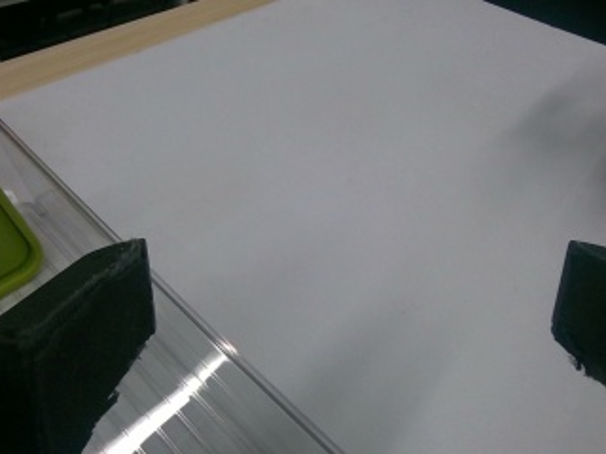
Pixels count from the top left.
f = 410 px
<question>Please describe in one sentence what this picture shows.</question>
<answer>The picture shows two dark gripper fingers above a pale, plain surface, with a clear ribbed tray at the lower left and part of a green object at the left edge.</answer>
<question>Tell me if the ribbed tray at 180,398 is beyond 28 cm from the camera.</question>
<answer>No</answer>
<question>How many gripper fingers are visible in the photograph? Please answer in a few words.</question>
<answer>Two gripper fingers</answer>
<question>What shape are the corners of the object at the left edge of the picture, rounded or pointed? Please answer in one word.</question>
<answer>Rounded</answer>
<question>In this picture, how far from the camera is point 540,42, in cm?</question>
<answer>45.9 cm, roughly.</answer>
